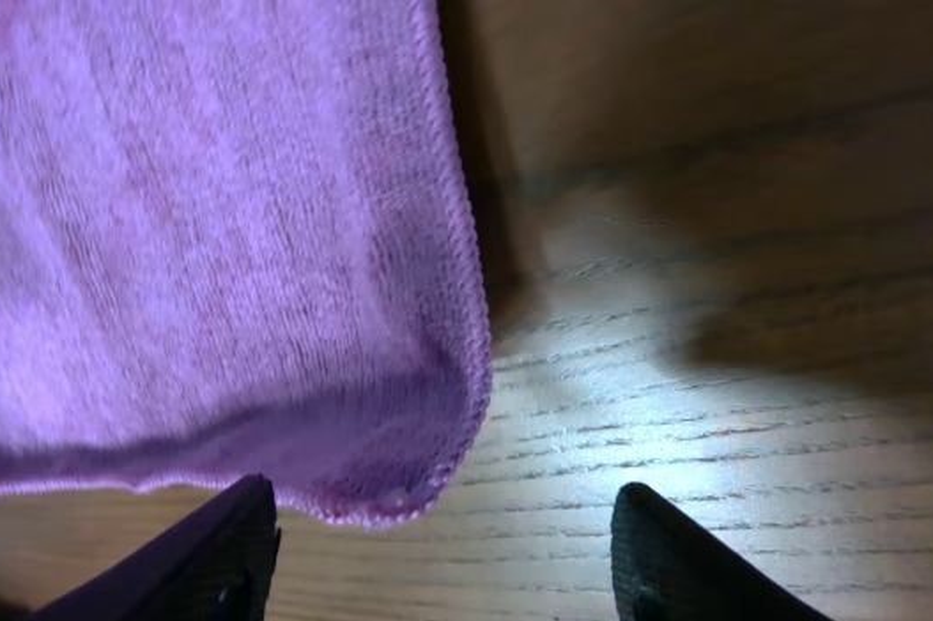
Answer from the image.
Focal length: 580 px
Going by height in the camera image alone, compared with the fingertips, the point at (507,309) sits higher.
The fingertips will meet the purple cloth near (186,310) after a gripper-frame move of 71 millimeters left, 7 millimeters up and 72 millimeters forward.
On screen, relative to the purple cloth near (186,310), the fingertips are lower.
